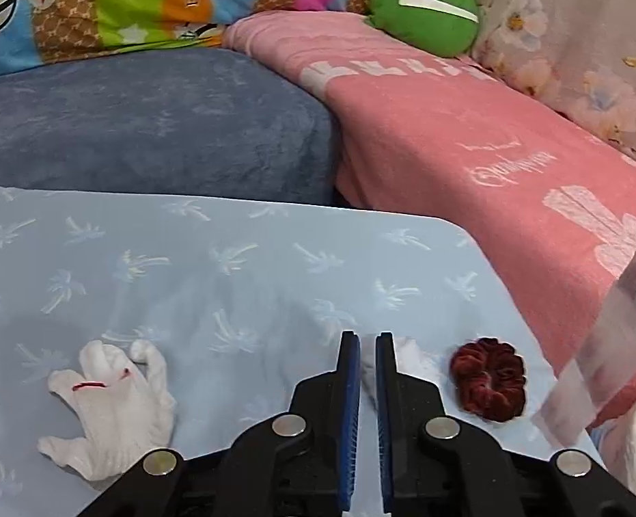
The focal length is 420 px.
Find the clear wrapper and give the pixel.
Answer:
[622, 331]

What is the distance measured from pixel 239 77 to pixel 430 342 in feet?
2.147

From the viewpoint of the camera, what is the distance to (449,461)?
0.070 meters

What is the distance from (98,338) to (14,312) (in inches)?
3.71

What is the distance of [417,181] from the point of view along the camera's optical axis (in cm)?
63.7

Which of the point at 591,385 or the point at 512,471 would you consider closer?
the point at 512,471

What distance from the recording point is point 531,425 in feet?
1.078

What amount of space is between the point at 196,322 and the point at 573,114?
112.4 cm

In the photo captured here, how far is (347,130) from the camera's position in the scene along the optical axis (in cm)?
74.4

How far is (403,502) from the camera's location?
6.6 centimetres

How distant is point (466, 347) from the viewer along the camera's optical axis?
37.0cm

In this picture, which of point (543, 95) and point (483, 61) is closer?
point (543, 95)

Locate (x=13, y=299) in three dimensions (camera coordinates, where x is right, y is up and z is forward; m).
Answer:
(-0.285, -0.041, 0.314)

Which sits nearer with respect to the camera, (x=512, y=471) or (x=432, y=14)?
(x=512, y=471)

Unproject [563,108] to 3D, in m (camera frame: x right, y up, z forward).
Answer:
(0.690, 0.426, 0.989)

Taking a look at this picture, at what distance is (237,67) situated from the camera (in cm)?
82.1

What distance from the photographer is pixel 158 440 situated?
263 millimetres

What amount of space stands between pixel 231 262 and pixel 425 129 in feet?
1.345
